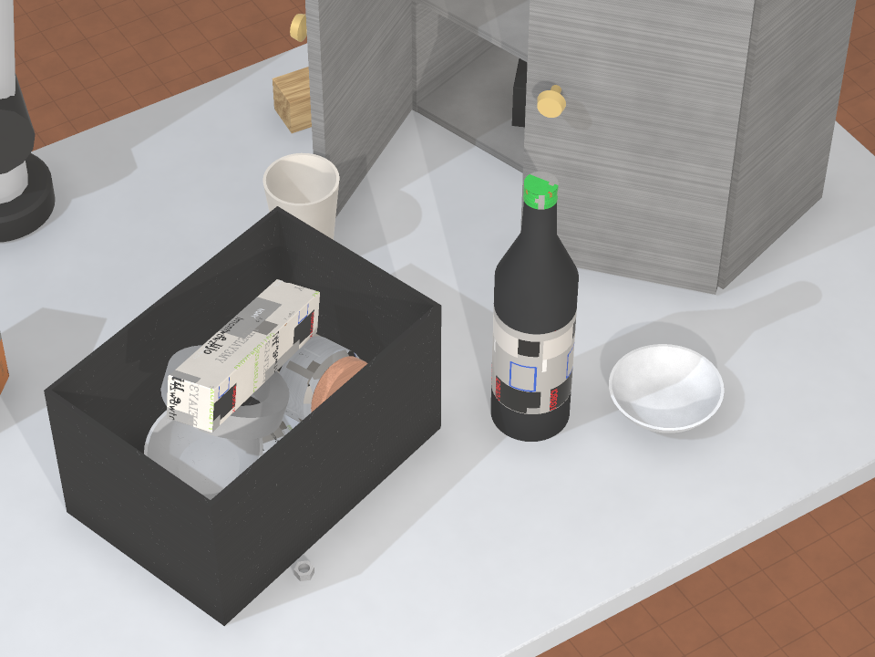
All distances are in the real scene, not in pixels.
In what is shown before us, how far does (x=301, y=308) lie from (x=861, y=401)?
560mm

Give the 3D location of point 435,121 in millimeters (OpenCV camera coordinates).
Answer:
(-2, -224, 2462)

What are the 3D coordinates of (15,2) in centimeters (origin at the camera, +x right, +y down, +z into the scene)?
(-72.8, -56.2, 391.9)

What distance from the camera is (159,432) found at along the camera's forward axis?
6.639 ft

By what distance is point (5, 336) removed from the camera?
2.248 metres

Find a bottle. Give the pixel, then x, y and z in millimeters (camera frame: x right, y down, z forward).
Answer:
(534, 322), at (87, -5, 2035)

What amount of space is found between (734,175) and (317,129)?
41.3 centimetres

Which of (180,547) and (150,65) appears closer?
(180,547)

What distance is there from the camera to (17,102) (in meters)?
2.250

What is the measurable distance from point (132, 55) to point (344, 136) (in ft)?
5.233

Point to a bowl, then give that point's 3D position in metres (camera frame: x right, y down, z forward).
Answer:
(666, 388), at (0.222, 0.058, 2.197)

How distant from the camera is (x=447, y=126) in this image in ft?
8.043

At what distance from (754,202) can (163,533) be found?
2.237 feet

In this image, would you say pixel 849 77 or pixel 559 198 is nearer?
pixel 559 198

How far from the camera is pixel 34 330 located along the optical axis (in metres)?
2.253

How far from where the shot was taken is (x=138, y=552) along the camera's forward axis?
2042 millimetres

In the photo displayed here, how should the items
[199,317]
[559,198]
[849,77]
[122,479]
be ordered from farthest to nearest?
[849,77]
[559,198]
[199,317]
[122,479]

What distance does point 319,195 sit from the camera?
7.523ft

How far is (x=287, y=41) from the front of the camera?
151.54 inches
